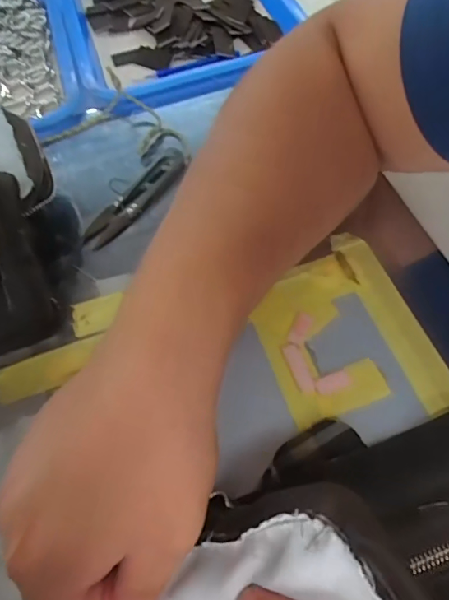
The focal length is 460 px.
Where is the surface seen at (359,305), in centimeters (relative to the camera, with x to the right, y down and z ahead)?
(8.8, 0.4, 29.8)

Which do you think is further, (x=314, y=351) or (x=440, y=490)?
(x=314, y=351)

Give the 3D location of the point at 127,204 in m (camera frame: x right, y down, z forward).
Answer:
(-0.073, -0.072, 0.352)

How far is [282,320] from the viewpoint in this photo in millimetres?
296

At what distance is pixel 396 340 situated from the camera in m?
0.28

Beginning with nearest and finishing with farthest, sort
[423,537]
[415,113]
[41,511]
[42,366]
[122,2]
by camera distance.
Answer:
[41,511], [423,537], [415,113], [42,366], [122,2]

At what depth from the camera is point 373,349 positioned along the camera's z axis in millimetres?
283

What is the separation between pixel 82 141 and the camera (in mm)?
386

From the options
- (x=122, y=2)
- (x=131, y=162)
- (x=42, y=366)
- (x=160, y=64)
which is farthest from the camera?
(x=122, y=2)

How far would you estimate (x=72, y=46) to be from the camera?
0.45 metres

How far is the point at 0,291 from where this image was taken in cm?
27.8

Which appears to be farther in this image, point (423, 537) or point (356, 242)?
point (356, 242)

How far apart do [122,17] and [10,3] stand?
0.408 feet

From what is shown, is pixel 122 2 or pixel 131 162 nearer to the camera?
pixel 131 162

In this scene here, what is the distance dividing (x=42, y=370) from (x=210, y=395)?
14.1 centimetres

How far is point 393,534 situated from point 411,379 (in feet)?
0.28

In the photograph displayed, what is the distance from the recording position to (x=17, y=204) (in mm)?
301

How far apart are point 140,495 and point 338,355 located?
0.500 ft

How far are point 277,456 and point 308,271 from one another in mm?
122

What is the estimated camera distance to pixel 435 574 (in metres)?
0.22

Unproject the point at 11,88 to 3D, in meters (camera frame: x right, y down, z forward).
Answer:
(-0.209, -0.208, 0.458)

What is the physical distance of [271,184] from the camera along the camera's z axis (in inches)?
9.99

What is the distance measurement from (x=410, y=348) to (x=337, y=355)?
0.04 metres
